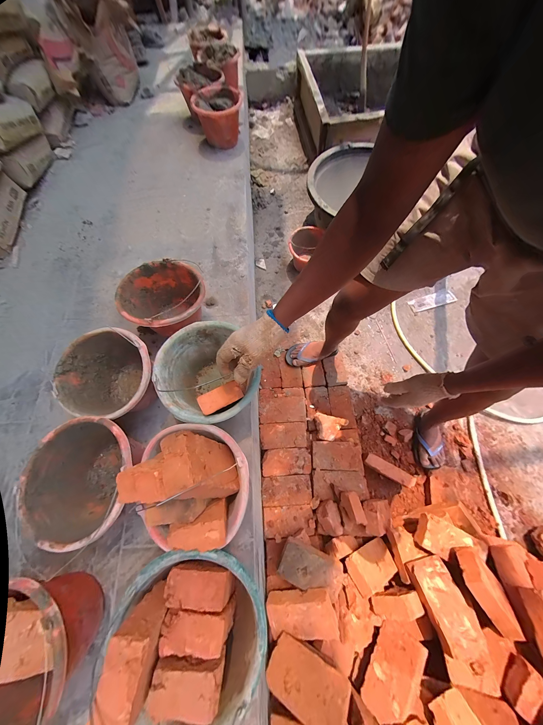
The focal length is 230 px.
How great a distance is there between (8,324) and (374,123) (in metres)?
1.98

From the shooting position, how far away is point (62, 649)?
0.40 m

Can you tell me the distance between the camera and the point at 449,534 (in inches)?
29.12

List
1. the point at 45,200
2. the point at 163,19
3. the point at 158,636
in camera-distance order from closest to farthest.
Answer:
the point at 158,636 < the point at 45,200 < the point at 163,19

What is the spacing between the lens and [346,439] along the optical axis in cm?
102.0

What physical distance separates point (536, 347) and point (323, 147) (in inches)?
62.03

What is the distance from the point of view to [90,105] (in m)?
1.20

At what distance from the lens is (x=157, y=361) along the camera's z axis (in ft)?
1.95

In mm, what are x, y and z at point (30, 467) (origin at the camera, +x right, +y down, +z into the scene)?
(-516, 225, 498)

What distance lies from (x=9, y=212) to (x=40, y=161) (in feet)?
0.99

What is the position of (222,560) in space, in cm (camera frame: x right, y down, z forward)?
(-9.2, 37.1, 43.6)

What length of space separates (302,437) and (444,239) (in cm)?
79.7

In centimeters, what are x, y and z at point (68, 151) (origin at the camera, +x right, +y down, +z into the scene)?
(-99.0, -103.1, 113.4)

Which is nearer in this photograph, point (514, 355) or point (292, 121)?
point (514, 355)

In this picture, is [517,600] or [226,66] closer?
[517,600]

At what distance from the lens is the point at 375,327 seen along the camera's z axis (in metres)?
1.25

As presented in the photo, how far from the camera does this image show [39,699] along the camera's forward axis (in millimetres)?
427

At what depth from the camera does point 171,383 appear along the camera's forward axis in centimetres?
61.2

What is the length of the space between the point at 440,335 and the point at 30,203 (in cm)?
204.3

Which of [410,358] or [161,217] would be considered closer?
[161,217]

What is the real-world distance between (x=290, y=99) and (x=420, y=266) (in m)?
1.99

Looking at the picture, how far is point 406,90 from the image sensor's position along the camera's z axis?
0.23 m

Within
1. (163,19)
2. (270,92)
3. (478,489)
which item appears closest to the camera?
(478,489)
